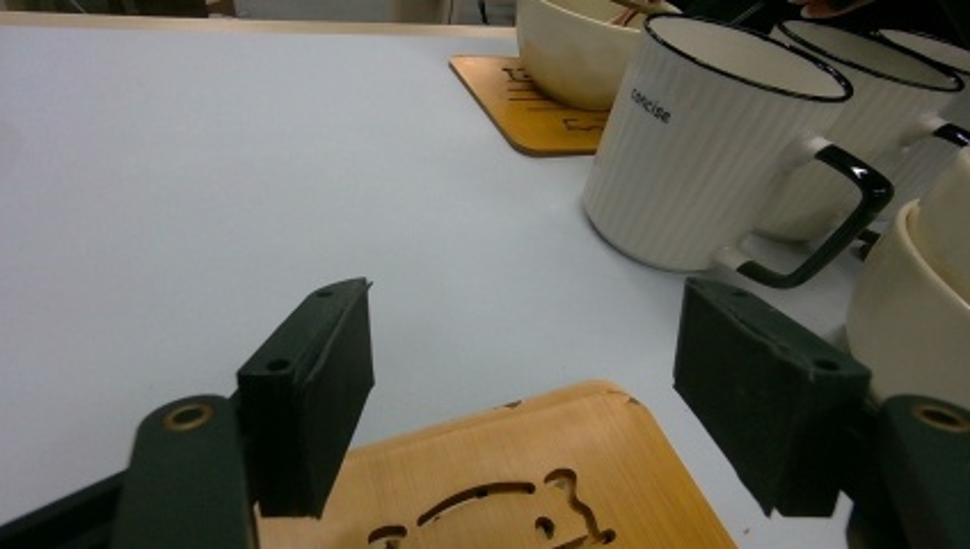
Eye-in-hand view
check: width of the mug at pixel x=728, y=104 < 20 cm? yes
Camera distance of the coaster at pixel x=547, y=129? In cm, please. 32.5
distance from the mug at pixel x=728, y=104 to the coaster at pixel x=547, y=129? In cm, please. 15.1
